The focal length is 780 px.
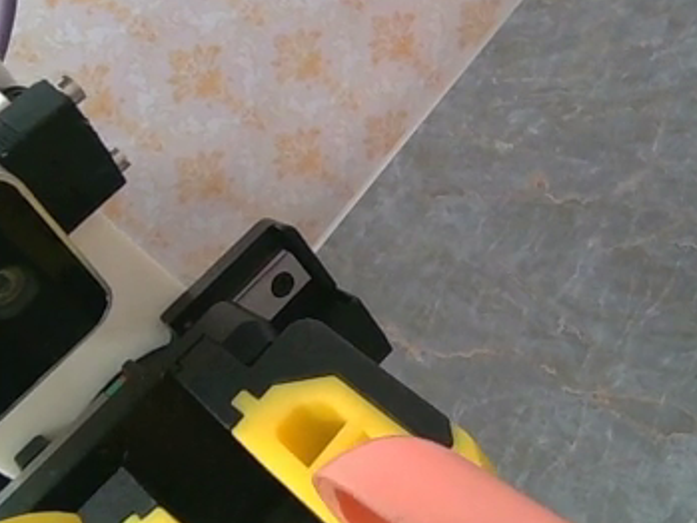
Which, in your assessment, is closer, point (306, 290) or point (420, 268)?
point (306, 290)

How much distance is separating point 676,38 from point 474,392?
278 millimetres

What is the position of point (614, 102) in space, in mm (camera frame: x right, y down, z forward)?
(185, -111, 532)

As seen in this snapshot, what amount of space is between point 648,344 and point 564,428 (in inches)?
2.59

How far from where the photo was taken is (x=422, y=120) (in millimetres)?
694

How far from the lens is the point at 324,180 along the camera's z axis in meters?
0.78

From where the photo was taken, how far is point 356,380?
0.451ft

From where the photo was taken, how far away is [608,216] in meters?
0.48

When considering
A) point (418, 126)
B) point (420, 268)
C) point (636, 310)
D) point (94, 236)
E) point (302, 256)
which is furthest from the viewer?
point (418, 126)

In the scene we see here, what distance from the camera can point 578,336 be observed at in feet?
1.50

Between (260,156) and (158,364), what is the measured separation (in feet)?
1.97

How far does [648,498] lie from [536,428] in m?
0.08

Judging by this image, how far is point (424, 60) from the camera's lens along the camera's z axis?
762 mm

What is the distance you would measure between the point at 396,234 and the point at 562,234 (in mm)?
165

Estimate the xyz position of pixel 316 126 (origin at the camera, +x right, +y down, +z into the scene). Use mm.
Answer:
(-30, -129, 751)

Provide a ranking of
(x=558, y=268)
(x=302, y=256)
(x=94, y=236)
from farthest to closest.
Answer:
1. (x=558, y=268)
2. (x=302, y=256)
3. (x=94, y=236)

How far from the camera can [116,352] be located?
0.542 feet

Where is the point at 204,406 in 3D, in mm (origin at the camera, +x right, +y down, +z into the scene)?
(-27, 27, 148)

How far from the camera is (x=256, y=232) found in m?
0.18

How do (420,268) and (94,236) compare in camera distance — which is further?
(420,268)

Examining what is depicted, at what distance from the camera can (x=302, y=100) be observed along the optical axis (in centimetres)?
73.4

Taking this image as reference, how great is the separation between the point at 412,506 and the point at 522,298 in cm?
42.3

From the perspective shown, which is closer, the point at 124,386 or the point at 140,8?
the point at 124,386
